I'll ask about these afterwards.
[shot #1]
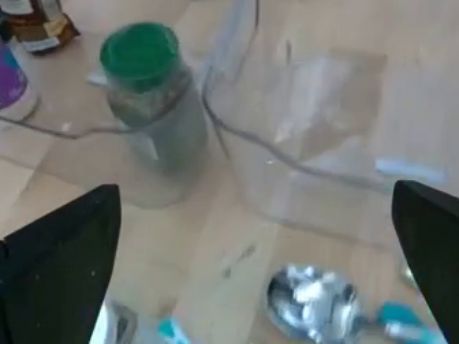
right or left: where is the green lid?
left
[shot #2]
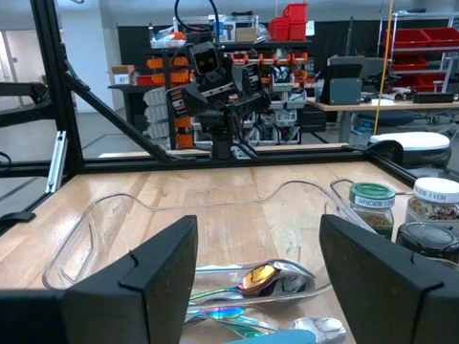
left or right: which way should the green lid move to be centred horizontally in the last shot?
left
